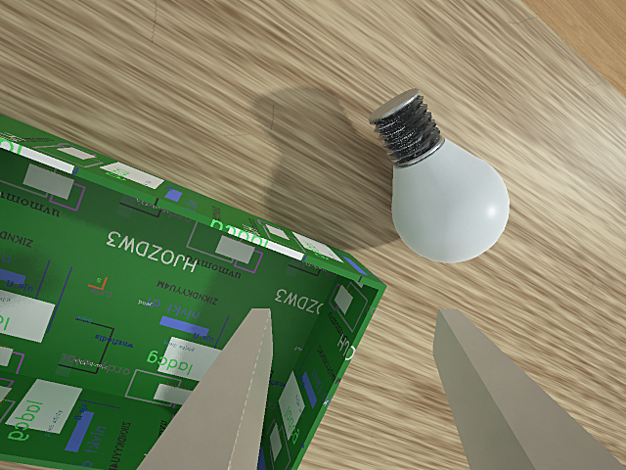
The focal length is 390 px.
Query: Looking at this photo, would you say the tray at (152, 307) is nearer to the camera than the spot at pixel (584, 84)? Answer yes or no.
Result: yes
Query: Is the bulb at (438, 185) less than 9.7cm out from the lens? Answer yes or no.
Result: no
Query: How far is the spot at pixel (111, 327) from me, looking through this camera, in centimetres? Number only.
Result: 19.1
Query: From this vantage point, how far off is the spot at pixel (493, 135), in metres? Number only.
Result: 0.220
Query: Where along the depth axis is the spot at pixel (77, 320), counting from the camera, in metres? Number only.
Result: 0.186
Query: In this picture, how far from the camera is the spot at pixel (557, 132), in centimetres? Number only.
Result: 22.9
